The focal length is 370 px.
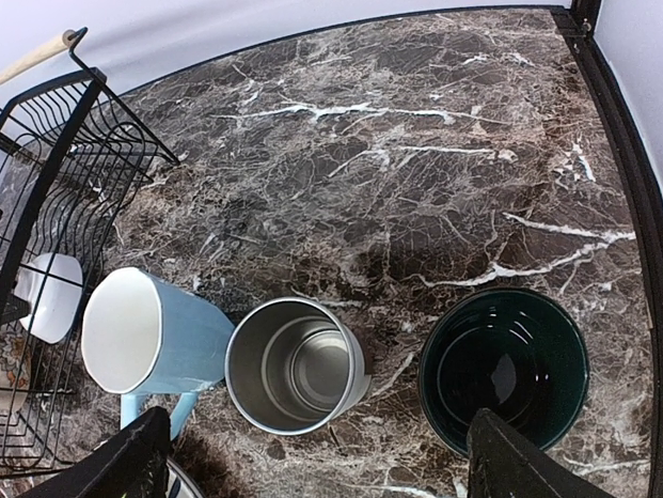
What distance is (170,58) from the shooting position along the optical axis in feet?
1.55

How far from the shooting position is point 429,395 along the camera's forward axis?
17.2 centimetres

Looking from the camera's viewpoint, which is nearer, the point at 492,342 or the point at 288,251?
the point at 492,342

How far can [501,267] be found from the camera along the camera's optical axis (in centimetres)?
25.4

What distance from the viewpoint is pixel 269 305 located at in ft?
0.68

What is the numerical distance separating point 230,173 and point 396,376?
0.838 feet

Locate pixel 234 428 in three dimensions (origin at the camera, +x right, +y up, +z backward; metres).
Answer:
(-0.079, -0.148, -0.271)

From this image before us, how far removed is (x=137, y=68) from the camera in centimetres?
48.9

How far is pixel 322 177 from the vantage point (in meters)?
0.33

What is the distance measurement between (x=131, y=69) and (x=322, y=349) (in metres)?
0.54

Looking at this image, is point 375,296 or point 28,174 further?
point 28,174

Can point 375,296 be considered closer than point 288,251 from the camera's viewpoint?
Yes

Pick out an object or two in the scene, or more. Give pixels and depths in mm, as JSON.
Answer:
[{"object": "dark green mug", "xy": [505, 371], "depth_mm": 224}, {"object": "light blue mug", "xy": [158, 333], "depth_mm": 193}]

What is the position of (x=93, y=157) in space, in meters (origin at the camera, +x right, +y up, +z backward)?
(-0.370, 0.143, -0.475)

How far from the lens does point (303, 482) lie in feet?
0.79

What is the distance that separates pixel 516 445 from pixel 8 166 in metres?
1.05

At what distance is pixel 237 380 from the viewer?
0.672ft

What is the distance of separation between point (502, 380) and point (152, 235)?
1.195 ft
